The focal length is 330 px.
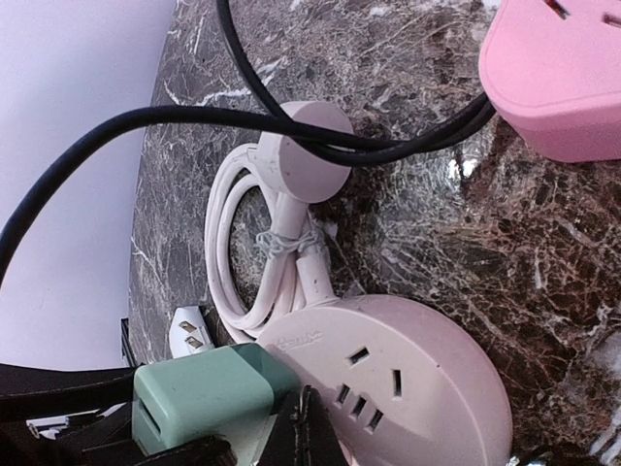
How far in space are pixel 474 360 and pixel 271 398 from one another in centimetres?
5.7

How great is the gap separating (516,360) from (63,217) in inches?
20.32

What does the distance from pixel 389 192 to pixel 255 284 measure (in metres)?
0.10

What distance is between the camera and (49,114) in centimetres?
33.0

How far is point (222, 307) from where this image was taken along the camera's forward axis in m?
0.18

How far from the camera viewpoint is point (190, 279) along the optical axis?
25.2 cm

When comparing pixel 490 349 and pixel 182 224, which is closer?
pixel 490 349

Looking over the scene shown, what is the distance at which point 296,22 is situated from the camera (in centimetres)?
15.1

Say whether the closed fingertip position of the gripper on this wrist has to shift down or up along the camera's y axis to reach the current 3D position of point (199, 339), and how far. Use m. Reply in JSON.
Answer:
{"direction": "down", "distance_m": 0.020}

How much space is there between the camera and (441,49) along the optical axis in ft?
0.31

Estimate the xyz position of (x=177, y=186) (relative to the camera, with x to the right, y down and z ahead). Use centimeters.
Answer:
(-10.9, -4.1, 27.5)

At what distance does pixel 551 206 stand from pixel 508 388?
0.05m

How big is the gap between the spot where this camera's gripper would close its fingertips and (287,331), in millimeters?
23

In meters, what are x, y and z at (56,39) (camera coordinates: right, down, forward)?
(-0.312, -0.248, 0.293)

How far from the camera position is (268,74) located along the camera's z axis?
170 millimetres

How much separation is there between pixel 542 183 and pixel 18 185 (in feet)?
1.72

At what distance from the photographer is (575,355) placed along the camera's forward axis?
6.4 cm

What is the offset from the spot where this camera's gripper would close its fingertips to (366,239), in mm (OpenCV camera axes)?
(24, -50, 28)

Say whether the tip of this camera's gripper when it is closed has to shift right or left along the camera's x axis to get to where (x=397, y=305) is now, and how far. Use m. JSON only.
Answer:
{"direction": "right", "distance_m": 0.028}

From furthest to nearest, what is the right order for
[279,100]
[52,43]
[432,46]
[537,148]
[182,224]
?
[52,43], [182,224], [279,100], [432,46], [537,148]

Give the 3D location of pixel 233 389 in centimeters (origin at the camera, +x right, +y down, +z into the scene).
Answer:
(-1.8, 4.2, 8.1)

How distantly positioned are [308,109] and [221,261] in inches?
4.66

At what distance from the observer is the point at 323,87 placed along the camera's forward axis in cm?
13.8

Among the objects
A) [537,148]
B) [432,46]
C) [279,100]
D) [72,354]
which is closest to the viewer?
[537,148]

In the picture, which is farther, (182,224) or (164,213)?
(164,213)

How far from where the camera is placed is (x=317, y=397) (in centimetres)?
8.5

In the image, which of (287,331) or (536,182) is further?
(287,331)
